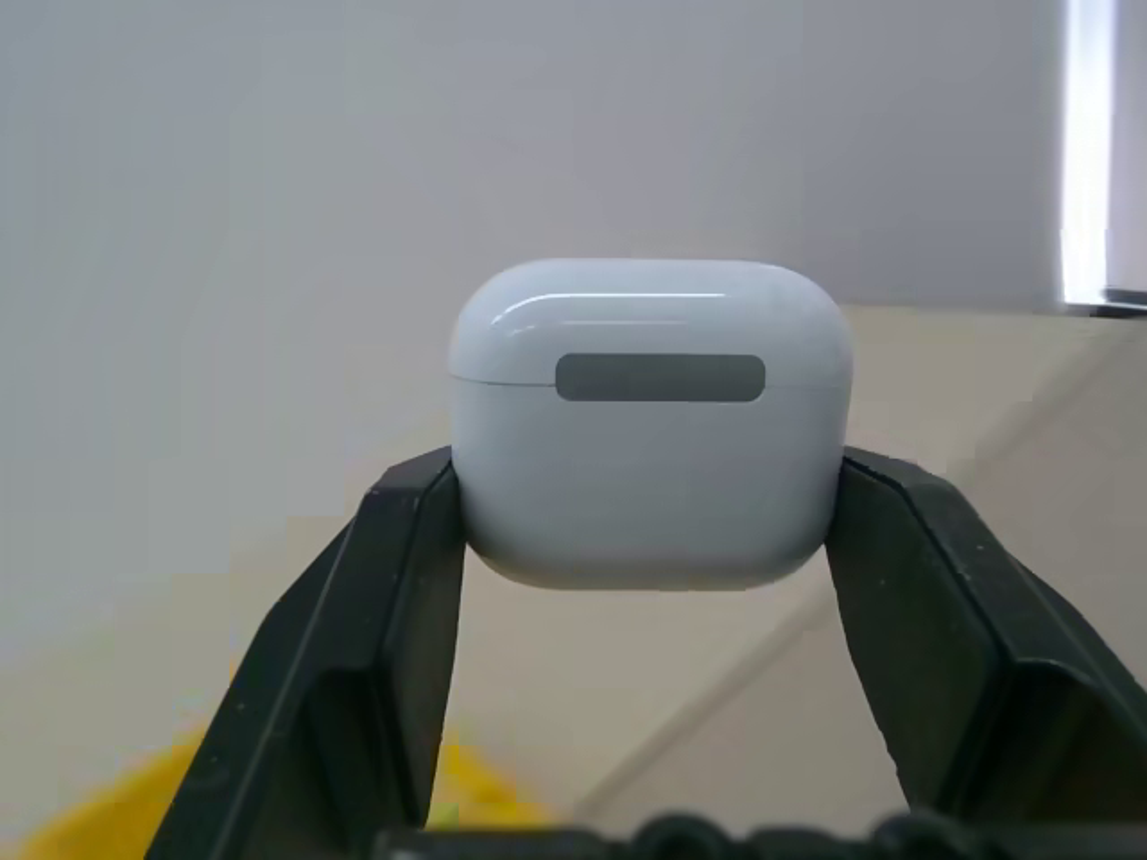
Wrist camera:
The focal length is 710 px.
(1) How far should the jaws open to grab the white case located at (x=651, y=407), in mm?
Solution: That'd be about 48 mm.
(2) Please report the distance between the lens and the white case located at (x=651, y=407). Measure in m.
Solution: 0.084 m from the camera.
